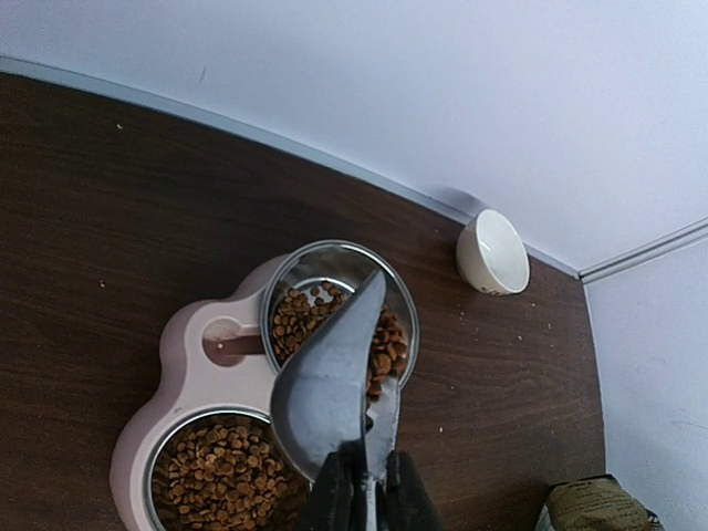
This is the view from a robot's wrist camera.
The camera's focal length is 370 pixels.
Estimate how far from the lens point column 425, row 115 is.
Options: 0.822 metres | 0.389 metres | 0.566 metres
0.389 metres
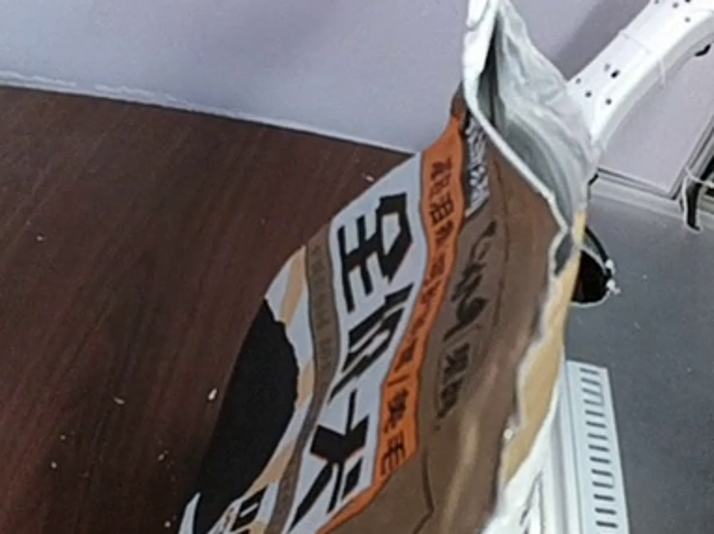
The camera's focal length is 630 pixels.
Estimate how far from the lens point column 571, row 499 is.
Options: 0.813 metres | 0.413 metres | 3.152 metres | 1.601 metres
0.413 metres
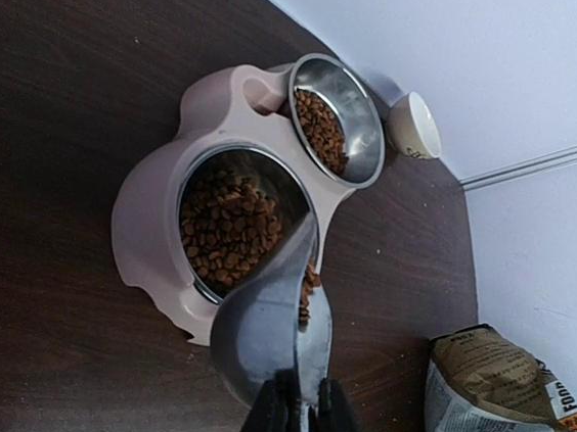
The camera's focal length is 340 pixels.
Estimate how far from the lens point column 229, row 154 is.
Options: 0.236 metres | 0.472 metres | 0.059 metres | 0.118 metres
0.236 metres
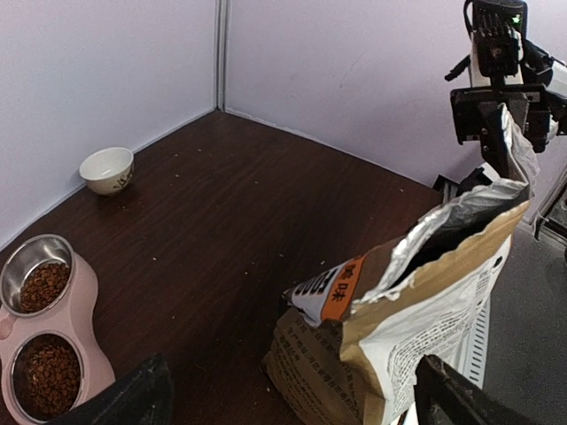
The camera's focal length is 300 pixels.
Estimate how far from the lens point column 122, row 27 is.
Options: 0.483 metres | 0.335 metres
0.483 metres
